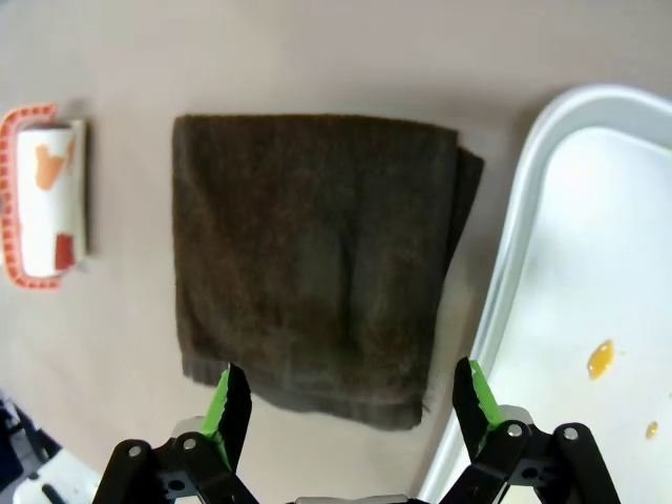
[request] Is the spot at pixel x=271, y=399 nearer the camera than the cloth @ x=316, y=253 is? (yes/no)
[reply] No.
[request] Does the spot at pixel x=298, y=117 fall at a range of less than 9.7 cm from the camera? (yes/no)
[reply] No.
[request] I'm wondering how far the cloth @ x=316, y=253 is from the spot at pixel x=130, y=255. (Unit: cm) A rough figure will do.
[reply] About 15 cm.
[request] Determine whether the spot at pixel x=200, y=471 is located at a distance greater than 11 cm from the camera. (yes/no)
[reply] No.
